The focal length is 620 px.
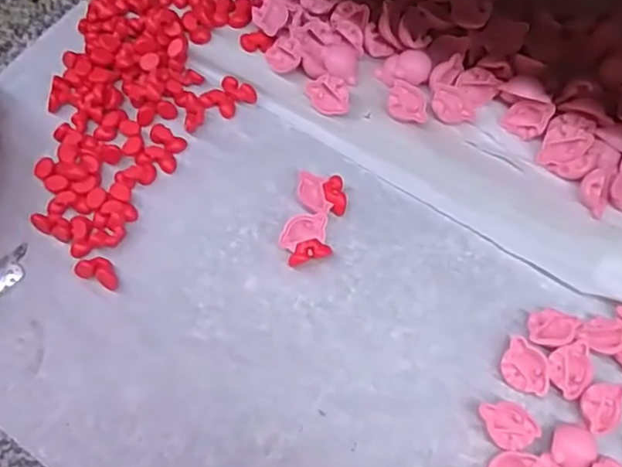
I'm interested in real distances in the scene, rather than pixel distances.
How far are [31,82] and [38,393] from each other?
259 mm

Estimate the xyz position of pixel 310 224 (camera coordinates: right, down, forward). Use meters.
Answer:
(-0.001, -0.006, 0.443)

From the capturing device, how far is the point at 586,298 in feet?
1.456

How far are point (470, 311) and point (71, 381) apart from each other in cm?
27.4

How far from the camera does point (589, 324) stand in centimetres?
42.9

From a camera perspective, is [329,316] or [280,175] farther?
[280,175]

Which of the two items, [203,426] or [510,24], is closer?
[203,426]

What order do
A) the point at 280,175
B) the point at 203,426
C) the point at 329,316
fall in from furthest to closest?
the point at 280,175 → the point at 329,316 → the point at 203,426

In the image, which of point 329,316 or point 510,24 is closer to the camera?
point 329,316

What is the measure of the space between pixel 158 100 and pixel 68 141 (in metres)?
0.076

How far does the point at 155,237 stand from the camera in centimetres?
44.7

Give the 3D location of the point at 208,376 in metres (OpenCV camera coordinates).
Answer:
(-0.067, 0.093, 0.402)

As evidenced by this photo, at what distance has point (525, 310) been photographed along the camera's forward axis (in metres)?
0.442

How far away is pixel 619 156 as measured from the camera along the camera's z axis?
18.33 inches

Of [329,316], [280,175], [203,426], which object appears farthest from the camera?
[280,175]

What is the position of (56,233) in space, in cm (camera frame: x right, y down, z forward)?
(-18.4, 0.0, 43.6)

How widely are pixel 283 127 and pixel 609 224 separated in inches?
9.79

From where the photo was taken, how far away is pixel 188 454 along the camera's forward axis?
38.3 cm

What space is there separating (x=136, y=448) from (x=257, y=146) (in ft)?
0.775

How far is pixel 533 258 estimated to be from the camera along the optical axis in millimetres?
451

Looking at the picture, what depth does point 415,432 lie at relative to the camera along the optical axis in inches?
15.74

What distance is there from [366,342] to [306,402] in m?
0.058

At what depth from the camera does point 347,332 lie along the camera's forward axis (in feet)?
1.392
